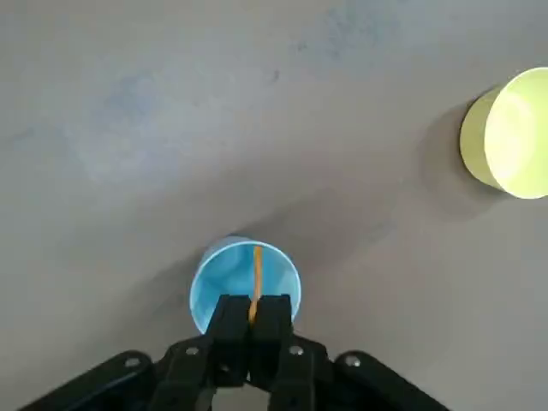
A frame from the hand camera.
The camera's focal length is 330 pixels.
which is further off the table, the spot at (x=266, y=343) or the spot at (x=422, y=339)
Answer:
the spot at (x=266, y=343)
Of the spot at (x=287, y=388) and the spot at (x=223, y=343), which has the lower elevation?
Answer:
the spot at (x=223, y=343)
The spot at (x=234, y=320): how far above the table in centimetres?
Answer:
17.8 cm
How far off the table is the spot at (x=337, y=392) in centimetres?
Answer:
21.1 cm
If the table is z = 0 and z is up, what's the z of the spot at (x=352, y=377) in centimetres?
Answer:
21.5 cm
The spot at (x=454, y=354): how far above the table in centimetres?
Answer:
0.0 cm
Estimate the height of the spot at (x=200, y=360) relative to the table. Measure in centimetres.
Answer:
20.3 cm
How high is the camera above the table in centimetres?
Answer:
29.4 cm
